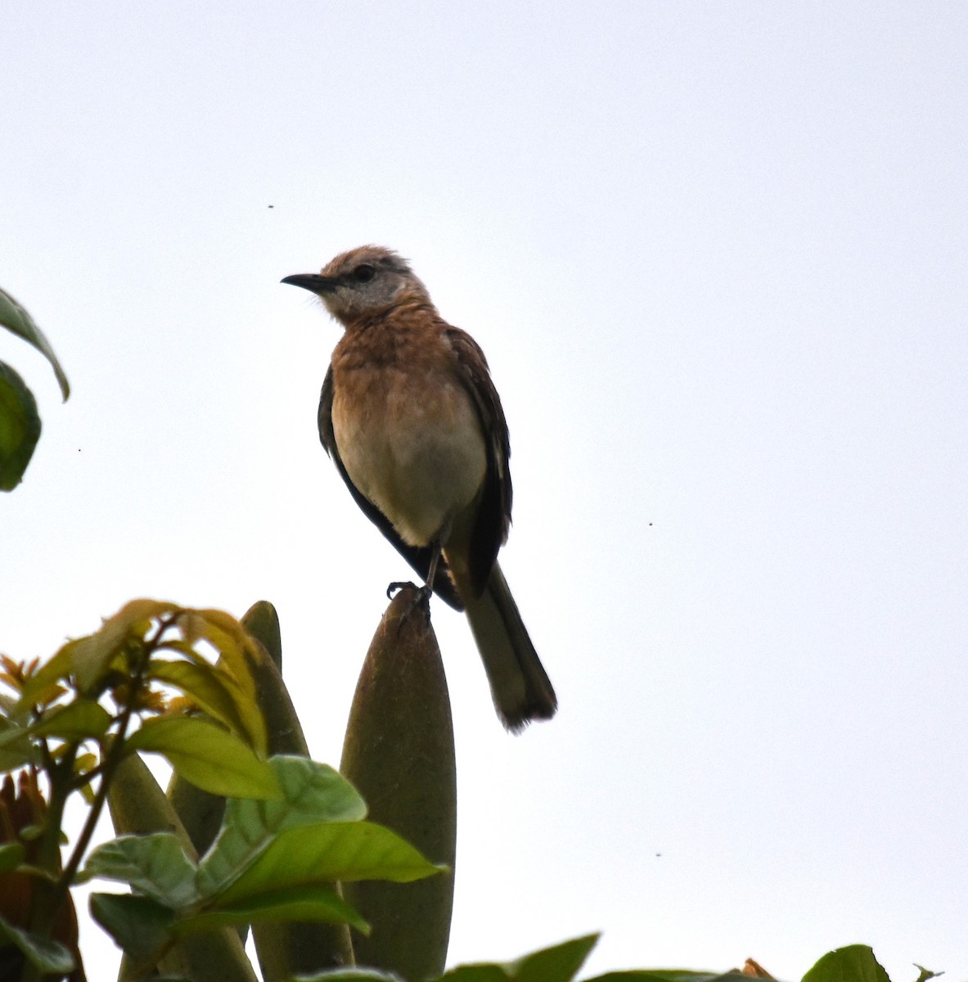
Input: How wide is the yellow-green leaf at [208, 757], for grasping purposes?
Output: 2.6 cm.
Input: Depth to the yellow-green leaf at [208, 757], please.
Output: 87.2 cm.
